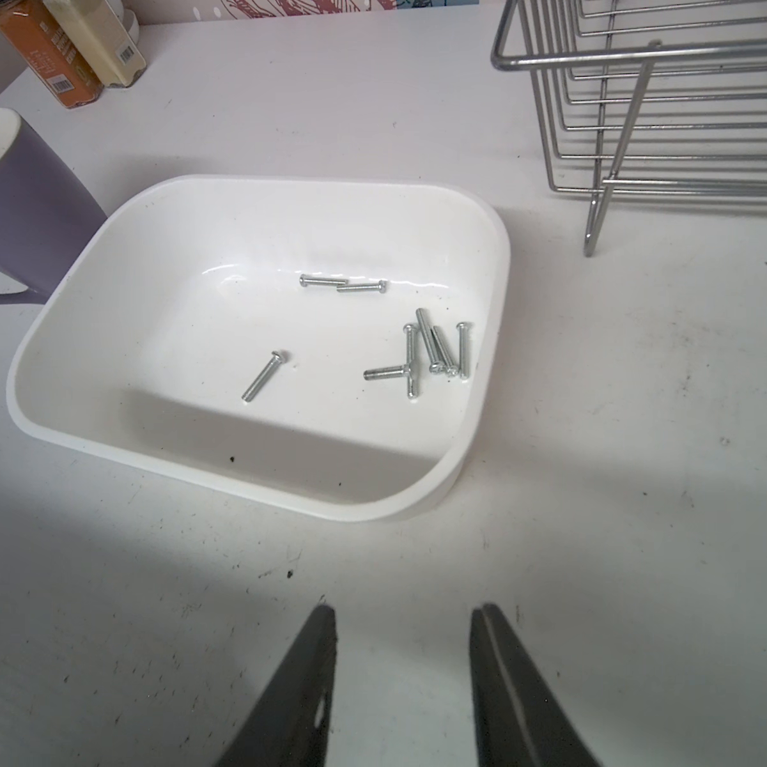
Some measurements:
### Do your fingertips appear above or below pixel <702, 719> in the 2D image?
In the 2D image, the fingertips are above pixel <702, 719>.

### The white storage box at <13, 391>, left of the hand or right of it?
Hmm, left.

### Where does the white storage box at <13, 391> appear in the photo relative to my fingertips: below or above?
The white storage box at <13, 391> appears above the fingertips in the photo.

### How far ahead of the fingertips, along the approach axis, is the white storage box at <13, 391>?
Around 0.124 meters forward.

